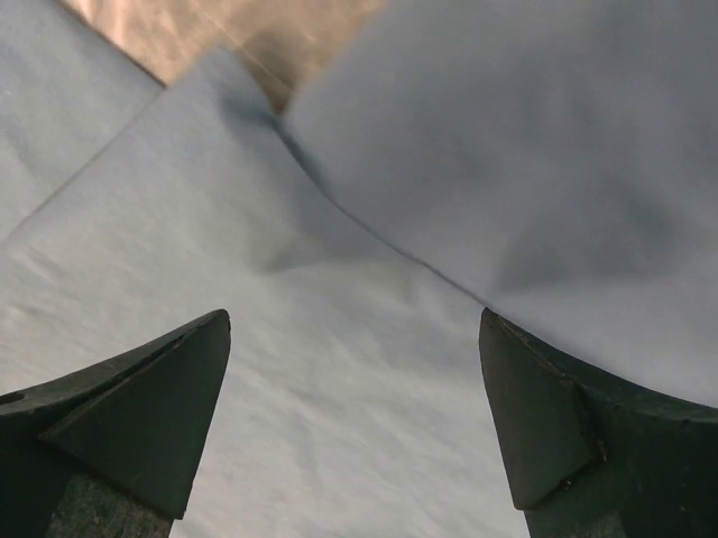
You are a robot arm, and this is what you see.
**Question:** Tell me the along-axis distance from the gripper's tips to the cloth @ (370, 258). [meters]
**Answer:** Approximately 0.025 m.

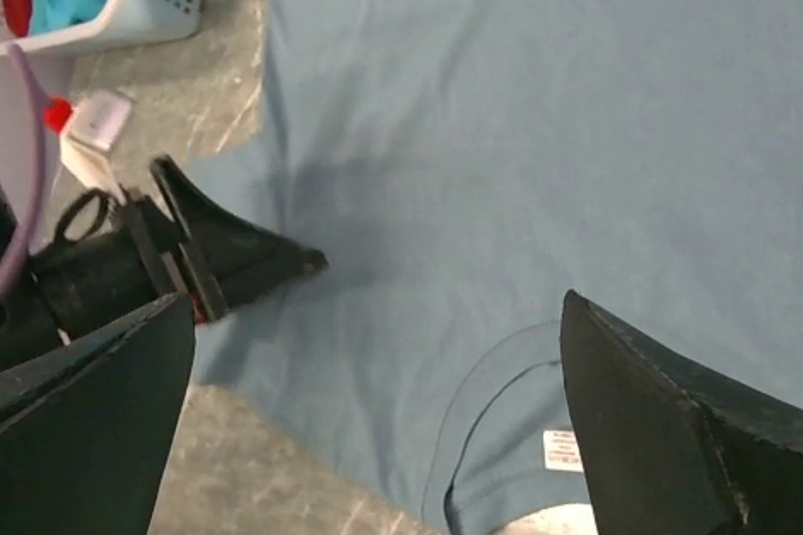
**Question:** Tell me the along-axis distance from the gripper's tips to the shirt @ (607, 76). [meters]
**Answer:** Approximately 0.231 m.

